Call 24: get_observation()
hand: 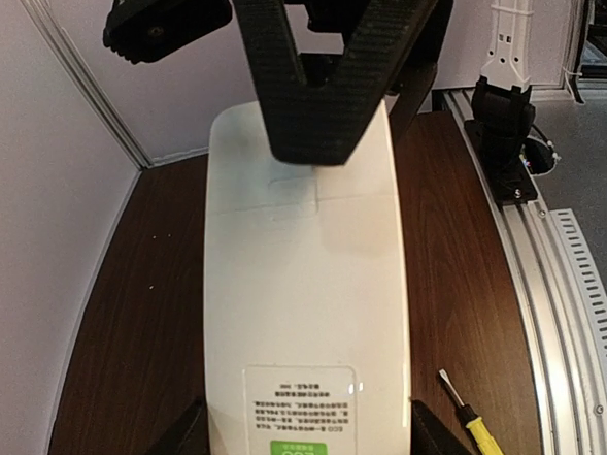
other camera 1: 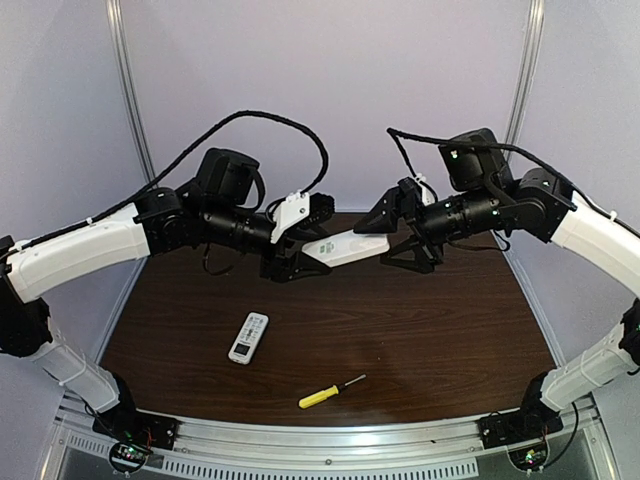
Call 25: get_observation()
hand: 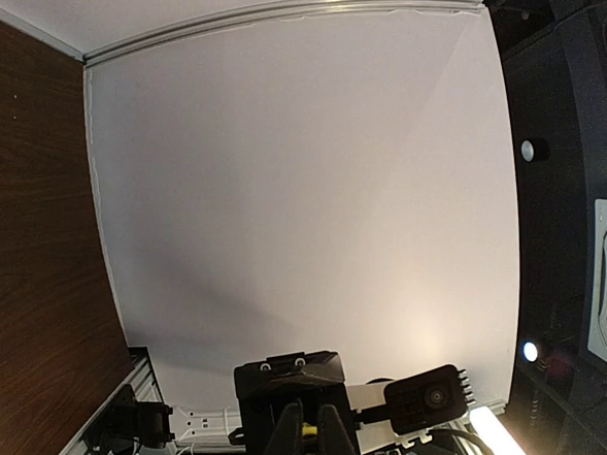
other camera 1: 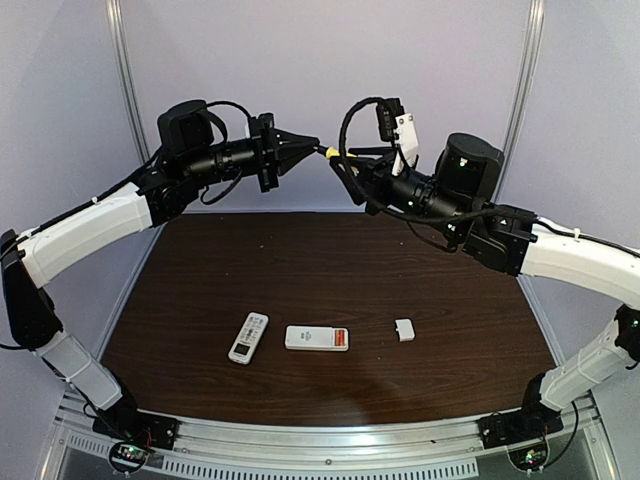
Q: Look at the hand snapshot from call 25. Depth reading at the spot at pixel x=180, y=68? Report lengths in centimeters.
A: I'd say 67.9cm.
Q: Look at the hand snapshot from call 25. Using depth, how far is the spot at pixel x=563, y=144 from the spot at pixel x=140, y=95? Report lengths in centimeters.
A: It's about 233.3cm.
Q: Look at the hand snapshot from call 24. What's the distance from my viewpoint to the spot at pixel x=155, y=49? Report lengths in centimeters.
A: About 13.6cm.
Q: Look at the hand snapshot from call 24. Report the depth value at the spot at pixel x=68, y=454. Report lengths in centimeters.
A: Approximately 37.9cm.
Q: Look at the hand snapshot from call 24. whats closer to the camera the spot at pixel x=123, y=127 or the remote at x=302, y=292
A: That's the remote at x=302, y=292.
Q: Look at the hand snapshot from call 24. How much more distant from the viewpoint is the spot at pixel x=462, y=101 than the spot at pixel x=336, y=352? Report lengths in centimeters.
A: By about 53.3cm.
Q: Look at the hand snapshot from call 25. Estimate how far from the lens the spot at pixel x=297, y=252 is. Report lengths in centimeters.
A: It's roughly 72.5cm from the lens.
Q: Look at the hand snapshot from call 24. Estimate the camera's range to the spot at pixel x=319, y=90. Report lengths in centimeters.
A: 6.3cm, roughly.
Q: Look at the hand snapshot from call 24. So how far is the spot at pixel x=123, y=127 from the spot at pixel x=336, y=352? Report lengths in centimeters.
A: I'd say 82.7cm.
